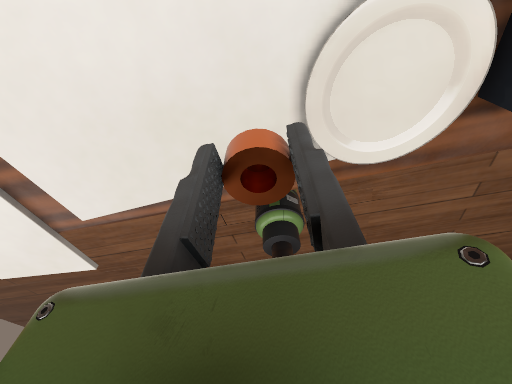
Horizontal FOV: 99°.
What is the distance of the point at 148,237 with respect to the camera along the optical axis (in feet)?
5.531

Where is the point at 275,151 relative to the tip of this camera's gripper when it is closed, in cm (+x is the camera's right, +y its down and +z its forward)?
(1.2, 1.2, -2.5)

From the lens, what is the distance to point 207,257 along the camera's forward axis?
0.092 meters

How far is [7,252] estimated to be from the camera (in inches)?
17.66

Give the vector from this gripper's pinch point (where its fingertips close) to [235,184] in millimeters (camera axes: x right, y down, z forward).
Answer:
(-11, 29, -10)

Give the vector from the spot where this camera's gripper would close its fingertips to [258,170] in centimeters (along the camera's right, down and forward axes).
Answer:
(0.3, 1.8, 1.0)

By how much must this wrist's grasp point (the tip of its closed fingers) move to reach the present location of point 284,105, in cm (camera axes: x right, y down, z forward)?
(3.4, -6.6, 10.7)

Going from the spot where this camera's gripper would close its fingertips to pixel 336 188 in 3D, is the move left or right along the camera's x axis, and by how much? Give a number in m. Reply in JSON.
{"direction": "right", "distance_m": 0.030}

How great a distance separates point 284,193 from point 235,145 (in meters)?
0.043

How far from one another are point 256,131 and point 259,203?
4.6 cm

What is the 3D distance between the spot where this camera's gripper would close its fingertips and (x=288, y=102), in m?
0.131

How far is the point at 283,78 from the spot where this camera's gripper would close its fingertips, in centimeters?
12.8

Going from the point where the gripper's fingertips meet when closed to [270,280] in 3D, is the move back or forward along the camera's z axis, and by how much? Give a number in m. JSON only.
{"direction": "back", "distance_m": 0.097}

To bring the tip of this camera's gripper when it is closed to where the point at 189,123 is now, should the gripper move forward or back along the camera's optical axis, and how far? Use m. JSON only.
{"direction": "forward", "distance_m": 0.122}

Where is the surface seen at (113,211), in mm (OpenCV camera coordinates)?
(-241, 33, 367)

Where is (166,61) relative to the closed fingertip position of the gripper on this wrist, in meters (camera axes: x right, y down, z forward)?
(-0.089, -0.099, 0.078)

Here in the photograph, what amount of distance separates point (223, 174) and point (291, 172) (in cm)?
4.0

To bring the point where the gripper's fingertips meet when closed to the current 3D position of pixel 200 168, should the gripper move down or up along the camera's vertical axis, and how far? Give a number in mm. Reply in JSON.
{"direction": "down", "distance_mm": 21}

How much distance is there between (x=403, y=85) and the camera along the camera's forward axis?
0.231 meters

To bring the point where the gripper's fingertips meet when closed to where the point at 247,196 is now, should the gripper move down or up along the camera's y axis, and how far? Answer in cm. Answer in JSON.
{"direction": "down", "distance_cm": 3.6}
